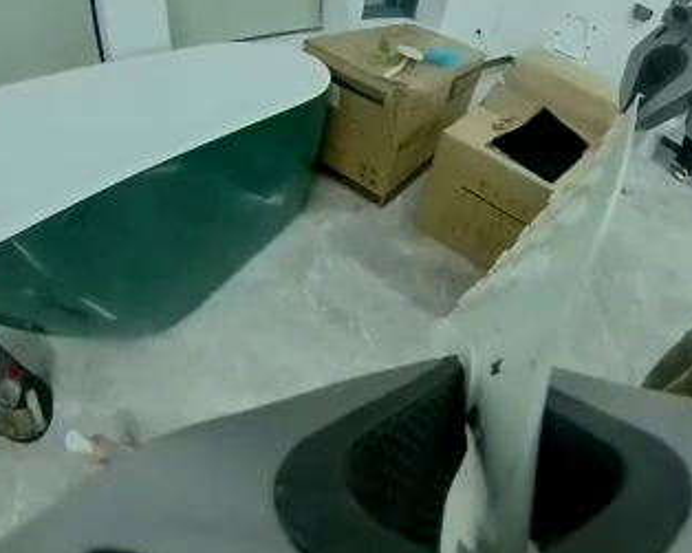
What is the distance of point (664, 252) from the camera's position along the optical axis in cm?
135.6

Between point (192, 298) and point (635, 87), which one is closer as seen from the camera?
point (635, 87)

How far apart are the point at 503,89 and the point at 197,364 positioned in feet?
4.736

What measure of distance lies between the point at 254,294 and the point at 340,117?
0.705m

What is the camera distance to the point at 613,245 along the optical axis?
4.510ft

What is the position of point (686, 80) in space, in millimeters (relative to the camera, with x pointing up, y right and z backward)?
(159, 283, -148)

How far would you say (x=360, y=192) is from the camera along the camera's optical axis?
1.442m

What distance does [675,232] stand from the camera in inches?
58.07

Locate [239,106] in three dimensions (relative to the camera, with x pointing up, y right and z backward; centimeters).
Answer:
(59.6, -42.9, -117.6)

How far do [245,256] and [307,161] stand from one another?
380 millimetres

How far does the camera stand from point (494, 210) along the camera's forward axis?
3.313 feet

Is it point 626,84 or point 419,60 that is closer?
point 626,84

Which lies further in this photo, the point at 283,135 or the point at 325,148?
the point at 325,148

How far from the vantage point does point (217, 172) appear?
0.784 metres

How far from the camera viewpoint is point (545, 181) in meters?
0.834

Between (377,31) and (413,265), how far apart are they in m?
1.069

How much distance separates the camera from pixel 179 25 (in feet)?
3.619

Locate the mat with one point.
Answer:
(558, 265)
